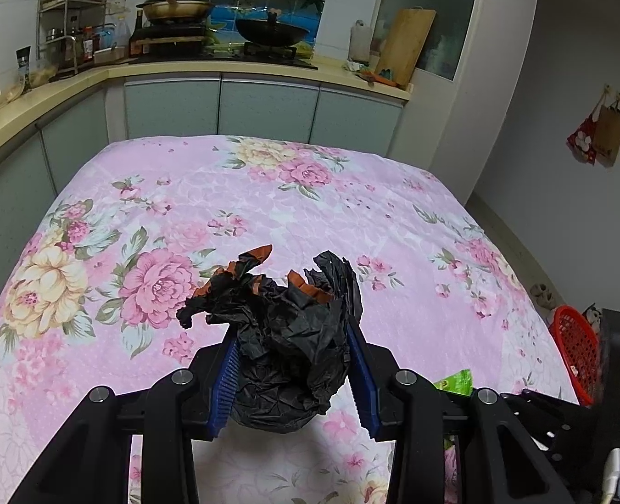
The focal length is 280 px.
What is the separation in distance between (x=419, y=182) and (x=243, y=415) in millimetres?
511

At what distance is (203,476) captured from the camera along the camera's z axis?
0.403ft

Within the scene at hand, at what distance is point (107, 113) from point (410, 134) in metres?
1.201

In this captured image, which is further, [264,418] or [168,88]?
[168,88]

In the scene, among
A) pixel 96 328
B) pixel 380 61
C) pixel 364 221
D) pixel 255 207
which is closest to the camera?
pixel 96 328

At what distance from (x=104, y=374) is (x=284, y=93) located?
3.363 feet

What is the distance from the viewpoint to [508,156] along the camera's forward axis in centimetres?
184.4

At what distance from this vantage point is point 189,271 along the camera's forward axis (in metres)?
0.237

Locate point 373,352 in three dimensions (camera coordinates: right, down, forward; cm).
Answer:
(2.2, 3.4, 9.0)

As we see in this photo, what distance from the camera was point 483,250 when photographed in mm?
369

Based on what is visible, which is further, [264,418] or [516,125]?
[516,125]

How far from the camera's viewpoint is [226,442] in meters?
0.145

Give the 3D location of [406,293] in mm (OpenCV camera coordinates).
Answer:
(100, 42, 279)

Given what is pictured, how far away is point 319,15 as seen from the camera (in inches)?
44.10

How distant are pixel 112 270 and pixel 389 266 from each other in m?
0.284

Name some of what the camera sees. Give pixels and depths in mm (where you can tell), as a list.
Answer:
- cutting board [410, 45]: 897 mm
- pan [174, 8]
- crumpled black bag [287, 350]: 82 mm
- black wok [271, 31]: 861 mm
- kitchen counter [16, 102]
- packet [456, 382]: 179 mm

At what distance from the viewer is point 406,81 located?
39.10 inches

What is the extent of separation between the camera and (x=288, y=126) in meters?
1.023
